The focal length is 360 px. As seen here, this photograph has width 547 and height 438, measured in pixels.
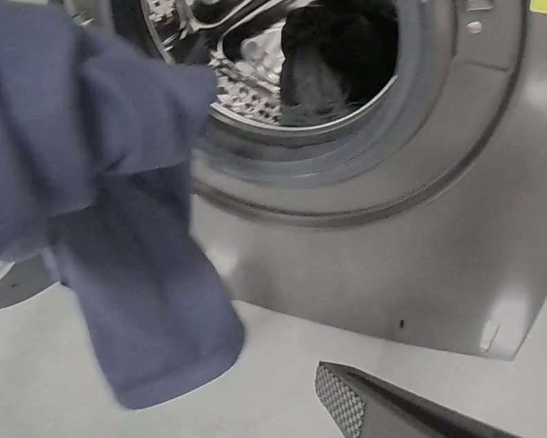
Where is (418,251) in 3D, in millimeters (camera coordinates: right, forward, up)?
(158, 406, -35)

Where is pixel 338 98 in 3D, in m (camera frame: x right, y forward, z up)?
(0.090, 0.474, 0.153)

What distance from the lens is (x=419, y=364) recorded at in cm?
53.3

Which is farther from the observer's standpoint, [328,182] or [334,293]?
[334,293]

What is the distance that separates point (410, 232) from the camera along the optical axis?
0.392 metres

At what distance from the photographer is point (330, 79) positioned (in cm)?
46.9

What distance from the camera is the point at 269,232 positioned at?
0.487m

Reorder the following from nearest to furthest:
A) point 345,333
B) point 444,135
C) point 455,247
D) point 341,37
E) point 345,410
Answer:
point 345,410
point 444,135
point 455,247
point 341,37
point 345,333

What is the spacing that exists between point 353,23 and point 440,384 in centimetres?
51.5

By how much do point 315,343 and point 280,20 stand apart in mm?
521

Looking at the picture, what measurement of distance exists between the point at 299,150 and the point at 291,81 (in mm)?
120

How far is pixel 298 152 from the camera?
1.384 feet

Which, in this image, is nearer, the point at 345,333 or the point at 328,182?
the point at 328,182

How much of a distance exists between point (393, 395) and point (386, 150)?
11.07 inches

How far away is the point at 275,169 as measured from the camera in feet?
1.362

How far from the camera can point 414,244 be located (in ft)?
1.321

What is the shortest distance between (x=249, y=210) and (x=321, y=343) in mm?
267

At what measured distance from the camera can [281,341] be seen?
2.019 feet

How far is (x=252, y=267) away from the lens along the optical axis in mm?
571

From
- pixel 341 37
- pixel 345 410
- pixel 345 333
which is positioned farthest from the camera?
pixel 345 333

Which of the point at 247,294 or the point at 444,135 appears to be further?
the point at 247,294

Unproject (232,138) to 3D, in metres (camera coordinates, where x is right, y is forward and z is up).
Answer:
(-0.049, 0.452, 0.100)

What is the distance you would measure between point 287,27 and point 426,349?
0.522m
